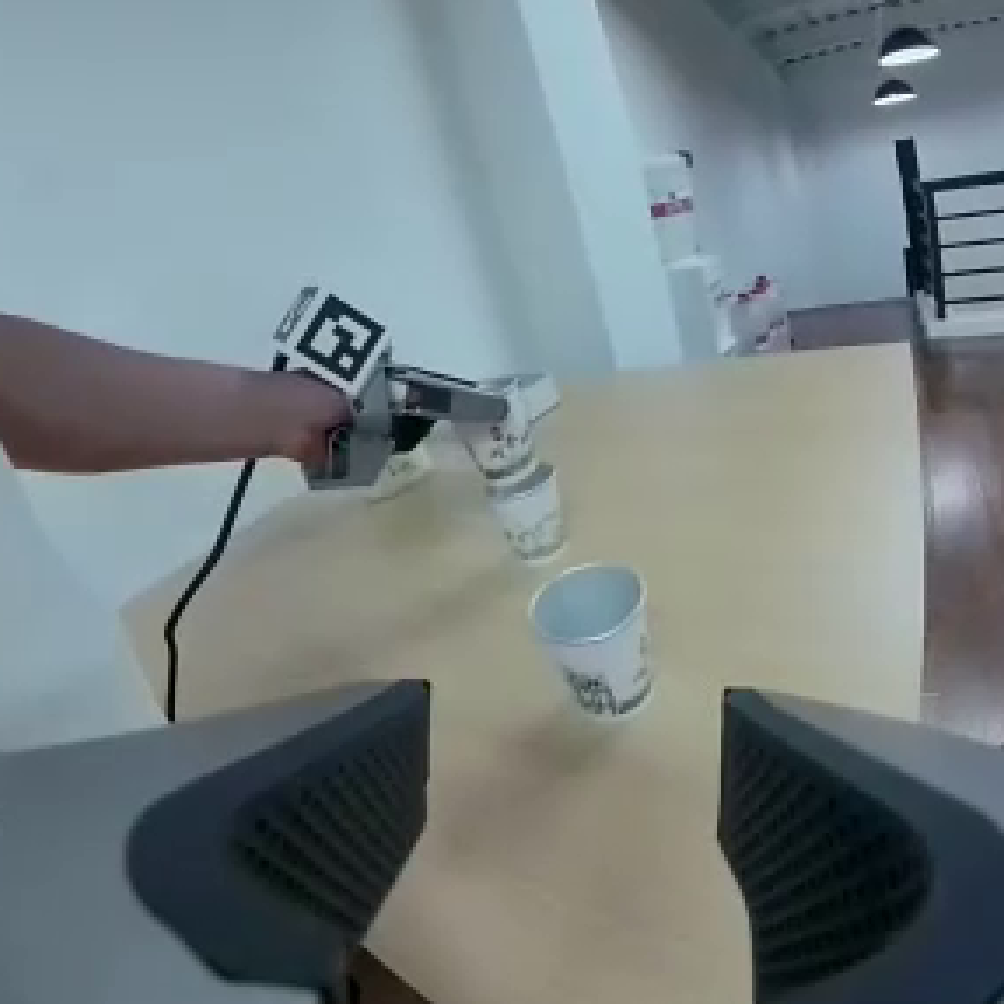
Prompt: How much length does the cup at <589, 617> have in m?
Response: roughly 0.100 meters

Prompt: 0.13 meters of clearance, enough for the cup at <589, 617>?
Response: yes

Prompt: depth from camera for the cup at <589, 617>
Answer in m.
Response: roughly 0.350 meters

